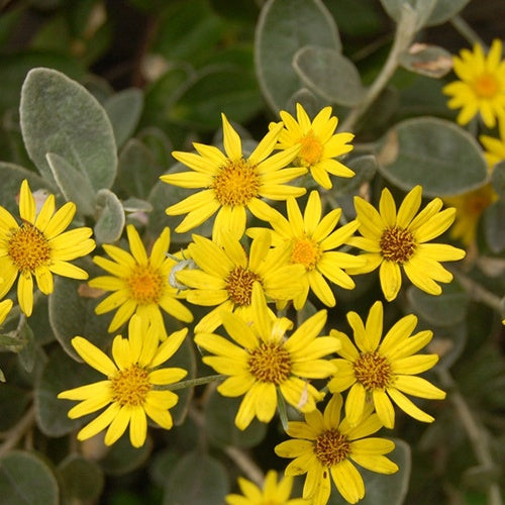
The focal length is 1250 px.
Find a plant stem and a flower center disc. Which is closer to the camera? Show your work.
Plant stem: at (387, 69), depth ≈ 30.2 cm
Flower center disc: at (28, 248), depth ≈ 24.8 cm
Depths: 24.8 < 30.2
Answer: flower center disc
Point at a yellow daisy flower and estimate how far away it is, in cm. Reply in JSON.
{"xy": [269, 361], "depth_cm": 23.2}
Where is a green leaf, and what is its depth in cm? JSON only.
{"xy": [67, 126], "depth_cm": 27.9}
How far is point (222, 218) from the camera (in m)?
0.250
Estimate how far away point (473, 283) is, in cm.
32.4
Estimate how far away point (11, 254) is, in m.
0.249
